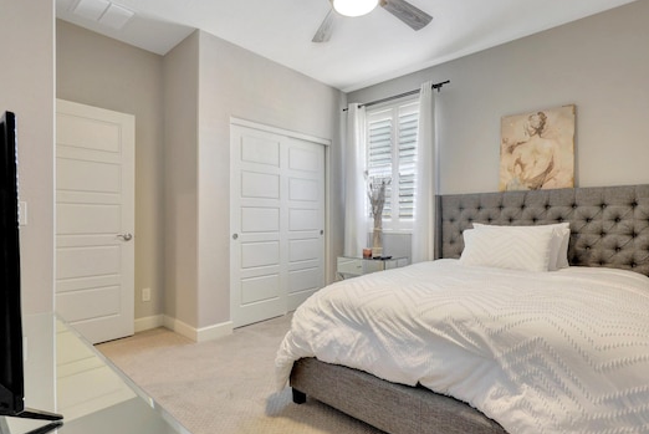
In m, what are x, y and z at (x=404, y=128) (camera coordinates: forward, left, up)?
(3.85, -0.87, 0.96)

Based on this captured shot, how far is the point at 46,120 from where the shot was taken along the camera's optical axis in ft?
6.30

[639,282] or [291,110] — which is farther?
[291,110]

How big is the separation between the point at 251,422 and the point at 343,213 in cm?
292

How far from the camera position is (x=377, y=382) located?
62.7 inches

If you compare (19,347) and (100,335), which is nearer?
(19,347)

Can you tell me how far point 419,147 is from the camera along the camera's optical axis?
11.7 ft

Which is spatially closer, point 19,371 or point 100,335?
point 19,371

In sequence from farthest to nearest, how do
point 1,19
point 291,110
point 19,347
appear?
point 291,110, point 1,19, point 19,347

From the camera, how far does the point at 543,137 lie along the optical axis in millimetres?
2963

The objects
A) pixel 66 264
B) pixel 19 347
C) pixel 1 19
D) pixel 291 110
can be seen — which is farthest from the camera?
pixel 291 110

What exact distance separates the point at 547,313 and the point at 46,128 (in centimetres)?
259

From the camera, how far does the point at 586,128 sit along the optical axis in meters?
2.81

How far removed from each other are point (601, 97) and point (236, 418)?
3366 millimetres

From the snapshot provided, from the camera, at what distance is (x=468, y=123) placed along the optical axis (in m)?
3.41

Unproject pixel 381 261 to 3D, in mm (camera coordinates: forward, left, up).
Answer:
(3480, -557, -447)

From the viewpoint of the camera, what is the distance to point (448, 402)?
4.59ft

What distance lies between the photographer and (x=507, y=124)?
10.3 feet

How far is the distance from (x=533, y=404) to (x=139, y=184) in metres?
3.33

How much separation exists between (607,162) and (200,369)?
3370 mm

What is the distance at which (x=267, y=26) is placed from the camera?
115 inches

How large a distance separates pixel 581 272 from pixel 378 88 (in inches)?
110

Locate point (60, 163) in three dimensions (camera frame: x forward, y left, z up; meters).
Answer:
(2.74, 2.12, 0.43)
